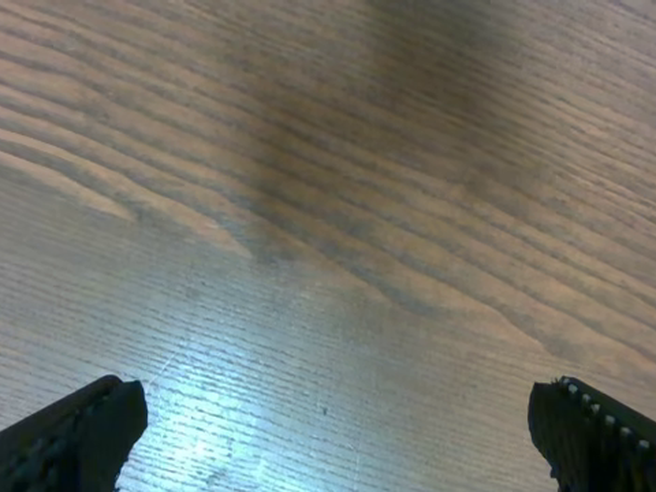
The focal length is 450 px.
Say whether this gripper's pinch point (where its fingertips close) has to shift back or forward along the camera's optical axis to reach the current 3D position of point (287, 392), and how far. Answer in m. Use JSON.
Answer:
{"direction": "forward", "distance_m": 0.129}

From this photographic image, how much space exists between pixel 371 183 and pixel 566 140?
109 mm

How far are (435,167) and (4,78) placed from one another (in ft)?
0.699

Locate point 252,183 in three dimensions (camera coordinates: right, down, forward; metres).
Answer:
(-0.037, -0.031, 0.222)

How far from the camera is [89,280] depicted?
217mm

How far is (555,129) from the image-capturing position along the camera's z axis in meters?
0.233

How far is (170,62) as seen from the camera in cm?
21.9

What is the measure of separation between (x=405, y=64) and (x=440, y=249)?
0.097 metres

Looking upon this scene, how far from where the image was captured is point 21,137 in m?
0.214

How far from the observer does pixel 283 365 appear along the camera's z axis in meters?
0.223

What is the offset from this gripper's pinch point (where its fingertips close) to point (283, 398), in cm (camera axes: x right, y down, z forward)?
(-2.4, 4.3, 12.8)

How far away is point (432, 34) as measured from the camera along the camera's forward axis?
22.8 cm

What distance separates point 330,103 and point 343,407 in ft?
0.508

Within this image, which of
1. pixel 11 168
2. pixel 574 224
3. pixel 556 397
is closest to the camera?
pixel 556 397

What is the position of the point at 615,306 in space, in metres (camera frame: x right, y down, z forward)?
(0.157, 0.033, 0.236)

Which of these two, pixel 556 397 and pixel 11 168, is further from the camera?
pixel 11 168

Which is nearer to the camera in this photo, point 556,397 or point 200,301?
point 556,397

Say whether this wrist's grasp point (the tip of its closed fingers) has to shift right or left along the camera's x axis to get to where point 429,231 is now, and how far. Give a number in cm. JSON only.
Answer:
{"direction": "right", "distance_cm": 5.1}

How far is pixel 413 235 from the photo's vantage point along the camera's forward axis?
0.228 m

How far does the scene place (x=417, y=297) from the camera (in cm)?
22.8

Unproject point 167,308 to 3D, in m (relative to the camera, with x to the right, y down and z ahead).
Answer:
(-0.078, 0.030, 0.219)

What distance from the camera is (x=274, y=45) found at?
0.222m

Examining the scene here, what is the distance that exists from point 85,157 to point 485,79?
205 mm

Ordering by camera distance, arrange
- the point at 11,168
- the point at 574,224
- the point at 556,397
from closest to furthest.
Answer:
the point at 556,397
the point at 11,168
the point at 574,224

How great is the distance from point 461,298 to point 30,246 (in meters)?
0.214

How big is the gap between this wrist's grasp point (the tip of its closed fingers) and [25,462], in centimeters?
5.5

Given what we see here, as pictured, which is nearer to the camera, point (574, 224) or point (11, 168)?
point (11, 168)
